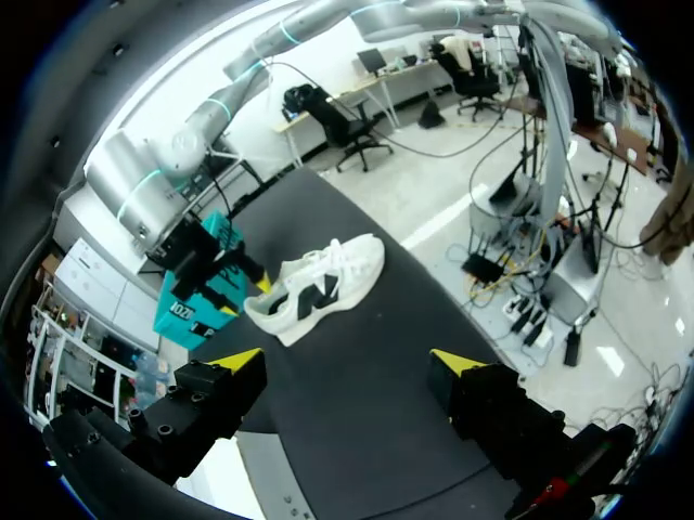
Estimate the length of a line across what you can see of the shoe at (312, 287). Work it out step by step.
True span ≈ 27.6 cm
Opposite edges: (255, 323), (383, 245)
Span in the image = sqrt((383 - 255)^2 + (323 - 245)^2) = 150 px
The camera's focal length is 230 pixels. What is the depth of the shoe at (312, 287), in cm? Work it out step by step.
Depth = focal length * true span / span in the image = 230 * 27.6 / 150 = 42.3 cm
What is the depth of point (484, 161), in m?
1.60
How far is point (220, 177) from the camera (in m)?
2.34
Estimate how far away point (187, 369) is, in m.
0.06
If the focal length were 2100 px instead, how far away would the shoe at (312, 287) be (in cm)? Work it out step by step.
Depth = focal length * true span / span in the image = 2100 * 27.6 / 150 = 386.4 cm
